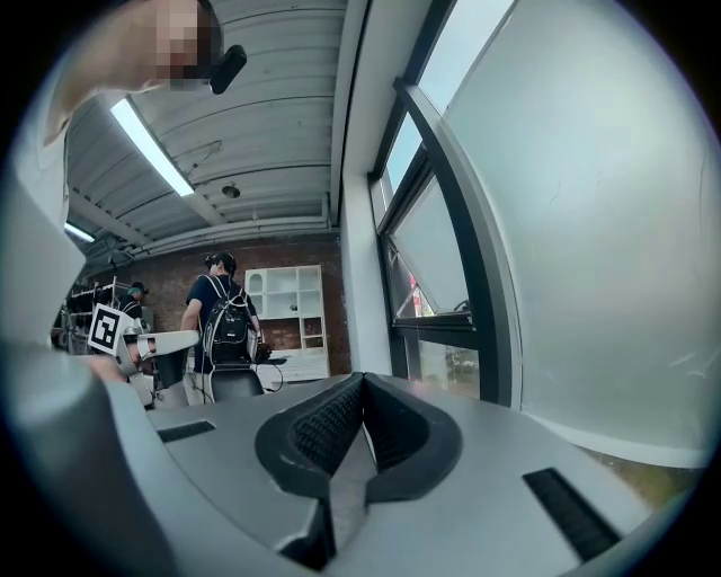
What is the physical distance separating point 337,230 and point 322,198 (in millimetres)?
561

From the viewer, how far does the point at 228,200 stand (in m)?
1.846

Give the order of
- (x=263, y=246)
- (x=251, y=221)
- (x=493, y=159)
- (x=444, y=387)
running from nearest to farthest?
(x=493, y=159) → (x=444, y=387) → (x=251, y=221) → (x=263, y=246)

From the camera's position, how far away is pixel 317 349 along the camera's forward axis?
85.93 inches

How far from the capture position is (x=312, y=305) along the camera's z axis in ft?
7.087

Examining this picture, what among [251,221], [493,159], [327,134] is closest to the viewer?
[493,159]

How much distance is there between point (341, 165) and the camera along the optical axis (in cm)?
153.9

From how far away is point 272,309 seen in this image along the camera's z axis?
2117mm

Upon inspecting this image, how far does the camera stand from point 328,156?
1.609 metres

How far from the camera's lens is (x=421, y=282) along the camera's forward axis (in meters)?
1.162

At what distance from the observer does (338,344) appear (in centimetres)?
235.6

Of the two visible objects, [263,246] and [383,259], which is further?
[263,246]

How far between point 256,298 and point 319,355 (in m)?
1.151

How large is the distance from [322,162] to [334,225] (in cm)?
106.6

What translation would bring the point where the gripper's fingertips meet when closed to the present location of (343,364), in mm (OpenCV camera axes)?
(-293, 1042, 2206)

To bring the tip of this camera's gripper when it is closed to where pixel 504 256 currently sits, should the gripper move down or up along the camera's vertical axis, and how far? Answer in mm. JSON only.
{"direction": "up", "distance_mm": 154}

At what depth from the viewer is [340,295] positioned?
2483 millimetres

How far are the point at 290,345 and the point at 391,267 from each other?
181.2 cm

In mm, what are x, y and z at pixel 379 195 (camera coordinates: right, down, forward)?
(148, -906, 1525)

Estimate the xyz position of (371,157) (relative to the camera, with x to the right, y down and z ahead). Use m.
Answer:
(0.069, -1.242, 1.368)

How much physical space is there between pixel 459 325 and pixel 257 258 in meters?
2.769

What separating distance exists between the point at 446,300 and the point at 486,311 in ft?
1.727

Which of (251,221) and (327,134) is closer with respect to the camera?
(327,134)

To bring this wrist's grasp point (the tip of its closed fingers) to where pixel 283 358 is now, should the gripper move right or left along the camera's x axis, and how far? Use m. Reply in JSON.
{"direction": "left", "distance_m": 0.963}

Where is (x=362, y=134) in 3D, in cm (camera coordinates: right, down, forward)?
(-1.4, -127.2, 111.8)

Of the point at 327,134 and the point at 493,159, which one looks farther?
the point at 327,134

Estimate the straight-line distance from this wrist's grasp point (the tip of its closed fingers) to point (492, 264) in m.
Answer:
0.509
